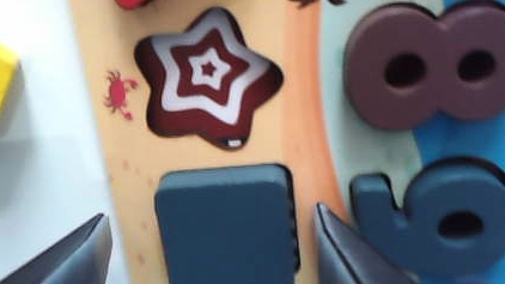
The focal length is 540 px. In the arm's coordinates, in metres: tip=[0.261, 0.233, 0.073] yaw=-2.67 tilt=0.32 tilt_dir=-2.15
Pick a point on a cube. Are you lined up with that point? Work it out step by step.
Cube: pixel (227, 229)
Spot straight below the gripper: (210, 224)
Offset right in the picture ≈ 0.004 m
Offset up in the picture ≈ 0.000 m
Picture right, in the arm's axes = (cos(yaw), sin(yaw)) = (cos(-2.67), sin(-2.67)) = (-0.891, -0.454)
Picture up, in the arm's axes = (-sin(yaw), cos(yaw)) = (0.454, -0.891)
Move = offset right · picture right + offset up · picture up = 0.004 · (-0.891, -0.454) + 0.000 · (0.454, -0.891) = (-0.004, -0.002) m
New position = tip + move = (0.261, 0.233) + (-0.004, -0.002) = (0.257, 0.231) m
Length of the move = √((-0.004)² + (-0.002)²) = 0.004 m
Lined up (within 0.02 m)? 0.004 < 0.02, so yes
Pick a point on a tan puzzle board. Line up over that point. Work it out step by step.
Tan puzzle board: pixel (122, 152)
Spot straight below the gripper: (210, 224)
Offset right in the picture ≈ -0.021 m
Offset up in the picture ≈ 0.016 m
Picture right, in the arm's axes = (cos(yaw), sin(yaw)) = (cos(-2.67), sin(-2.67)) = (-0.891, -0.454)
Picture up, in the arm's axes = (-sin(yaw), cos(yaw)) = (0.454, -0.891)
Move = offset right · picture right + offset up · picture up = -0.021 · (-0.891, -0.454) + 0.016 · (0.454, -0.891) = (0.026, -0.005) m
New position = tip + move = (0.261, 0.233) + (0.026, -0.005) = (0.287, 0.228) m
Length of the move = √(0.026² + (-0.005)²) = 0.026 m
Lined up before moving (within 0.02 m)? 0.026 ≥ 0.02, so no
